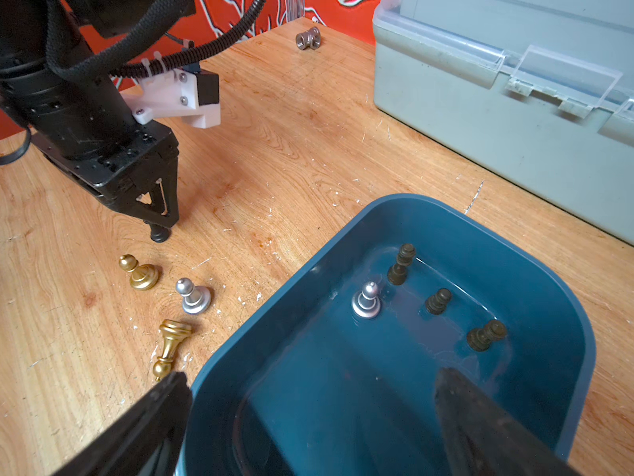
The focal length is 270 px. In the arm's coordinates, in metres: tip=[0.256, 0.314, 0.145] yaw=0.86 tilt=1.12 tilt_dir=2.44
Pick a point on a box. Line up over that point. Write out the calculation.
Box: pixel (556, 296)
Going straight down, the gripper lands at: (315, 419)
Gap right in the picture ≈ 0.166 m
Gap up in the picture ≈ 0.063 m
Picture right, in the arm's axes = (cos(yaw), sin(yaw)) = (cos(0.86), sin(0.86)) = (0.652, 0.758)
Picture up, in the arm's axes = (-sin(yaw), cos(yaw)) = (-0.758, 0.652)
Move = gap right × picture right + gap up × picture up = 0.166 × (0.652, 0.758) + 0.063 × (-0.758, 0.652) = (0.060, 0.167) m
Target = tip + move = (0.256, 0.314) + (0.060, 0.167) = (0.316, 0.481) m
Distance to move = √(0.060² + 0.167²) = 0.177 m
Already lined up (within 0.02 m)? 0.177 ≥ 0.02, so no
